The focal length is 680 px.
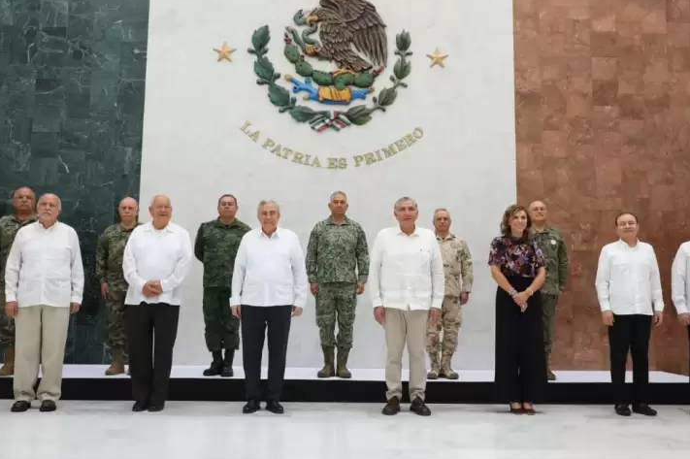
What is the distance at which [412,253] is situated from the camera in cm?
456

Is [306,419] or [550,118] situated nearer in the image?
[306,419]

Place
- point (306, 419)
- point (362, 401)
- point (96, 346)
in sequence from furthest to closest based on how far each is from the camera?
point (96, 346) > point (362, 401) > point (306, 419)

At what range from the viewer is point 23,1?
6493 mm

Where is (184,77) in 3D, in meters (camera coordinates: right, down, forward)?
(-1.55, -1.48, 6.48)

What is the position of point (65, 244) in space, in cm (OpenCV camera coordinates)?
(-196, 10, 474)

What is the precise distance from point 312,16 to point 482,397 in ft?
12.7

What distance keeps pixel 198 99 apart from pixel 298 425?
358 cm

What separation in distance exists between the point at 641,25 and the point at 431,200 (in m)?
2.77

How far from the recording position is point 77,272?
480 cm

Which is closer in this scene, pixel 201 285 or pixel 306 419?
pixel 306 419

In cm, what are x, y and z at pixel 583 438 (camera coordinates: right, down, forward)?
(134, 117, 385)

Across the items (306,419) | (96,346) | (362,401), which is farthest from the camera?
(96,346)

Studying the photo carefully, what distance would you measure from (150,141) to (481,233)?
10.7 ft

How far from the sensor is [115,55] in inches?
255

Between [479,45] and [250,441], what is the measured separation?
4.60m

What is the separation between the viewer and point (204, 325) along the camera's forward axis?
614cm

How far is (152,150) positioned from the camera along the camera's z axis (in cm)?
640

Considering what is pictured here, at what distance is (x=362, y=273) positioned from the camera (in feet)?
17.6

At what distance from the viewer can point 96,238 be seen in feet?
20.5

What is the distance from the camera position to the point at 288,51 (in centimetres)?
652

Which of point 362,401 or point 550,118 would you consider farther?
point 550,118

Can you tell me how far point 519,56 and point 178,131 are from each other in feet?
11.2
